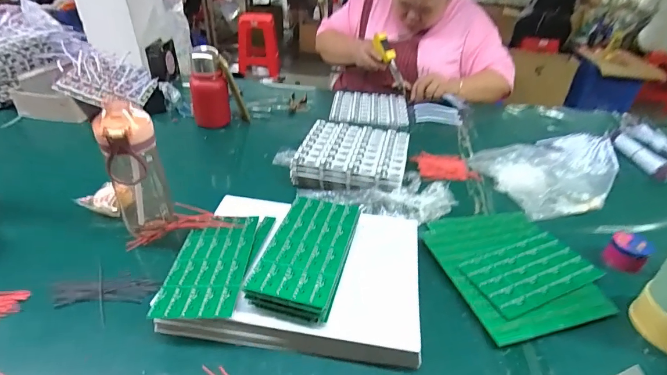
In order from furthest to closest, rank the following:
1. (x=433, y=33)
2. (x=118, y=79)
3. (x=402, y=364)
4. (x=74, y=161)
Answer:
1. (x=433, y=33)
2. (x=118, y=79)
3. (x=74, y=161)
4. (x=402, y=364)

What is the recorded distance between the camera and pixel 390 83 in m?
1.176

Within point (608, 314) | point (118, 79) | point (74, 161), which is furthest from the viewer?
point (118, 79)

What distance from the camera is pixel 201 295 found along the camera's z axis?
45.8 cm

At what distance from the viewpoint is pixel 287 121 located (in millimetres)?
1007

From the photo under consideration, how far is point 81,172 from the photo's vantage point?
2.422 ft

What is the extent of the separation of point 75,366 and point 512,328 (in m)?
0.525

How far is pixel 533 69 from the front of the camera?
239.8cm

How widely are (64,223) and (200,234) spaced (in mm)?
270

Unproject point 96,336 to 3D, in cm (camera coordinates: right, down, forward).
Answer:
(-29.3, 18.4, 45.7)

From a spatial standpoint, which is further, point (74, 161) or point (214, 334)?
point (74, 161)

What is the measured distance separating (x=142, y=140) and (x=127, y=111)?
0.042 meters

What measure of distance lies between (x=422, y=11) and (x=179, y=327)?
3.344 feet

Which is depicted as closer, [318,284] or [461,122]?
[318,284]

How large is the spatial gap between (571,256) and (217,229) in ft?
1.788

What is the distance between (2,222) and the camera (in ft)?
2.048

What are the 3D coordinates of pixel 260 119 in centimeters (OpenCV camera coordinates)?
(-19.6, -18.4, 99.8)

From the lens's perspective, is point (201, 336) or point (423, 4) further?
point (423, 4)

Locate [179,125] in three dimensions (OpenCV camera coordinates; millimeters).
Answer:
(-387, -156, 934)

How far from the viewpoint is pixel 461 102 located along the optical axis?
1.057 meters

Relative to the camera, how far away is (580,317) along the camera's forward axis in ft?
1.617

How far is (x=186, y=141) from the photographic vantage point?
94.8cm

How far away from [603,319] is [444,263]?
213 millimetres
